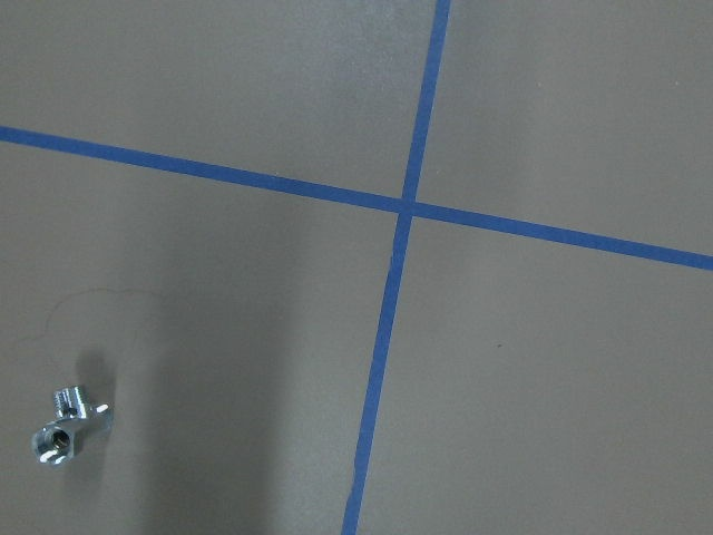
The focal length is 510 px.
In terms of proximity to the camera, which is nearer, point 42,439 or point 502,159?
point 42,439

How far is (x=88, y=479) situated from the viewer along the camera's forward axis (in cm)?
35.3

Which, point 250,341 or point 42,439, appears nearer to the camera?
point 42,439

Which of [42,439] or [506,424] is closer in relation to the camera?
[42,439]

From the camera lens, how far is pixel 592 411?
0.366m

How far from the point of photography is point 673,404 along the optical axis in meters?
0.368

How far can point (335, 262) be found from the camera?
36.1 centimetres

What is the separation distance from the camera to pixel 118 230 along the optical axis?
1.167 feet

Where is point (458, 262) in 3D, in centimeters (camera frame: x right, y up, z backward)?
(7.2, 0.2, -36.4)

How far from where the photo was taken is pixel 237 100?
1.180ft

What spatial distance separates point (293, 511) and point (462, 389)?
145 millimetres

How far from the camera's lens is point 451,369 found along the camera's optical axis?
36.3 centimetres

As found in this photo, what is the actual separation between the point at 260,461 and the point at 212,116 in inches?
9.57

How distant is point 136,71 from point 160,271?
0.140 metres

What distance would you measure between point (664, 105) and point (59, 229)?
0.437 metres

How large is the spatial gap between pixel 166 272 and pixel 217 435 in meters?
0.118

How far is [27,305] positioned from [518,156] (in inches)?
14.10

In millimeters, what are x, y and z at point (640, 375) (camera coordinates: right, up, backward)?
(203, -78, -368)

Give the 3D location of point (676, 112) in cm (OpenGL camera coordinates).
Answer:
(23.2, 11.1, -37.1)

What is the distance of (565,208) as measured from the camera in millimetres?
367

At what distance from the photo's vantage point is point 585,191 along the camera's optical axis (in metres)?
0.368
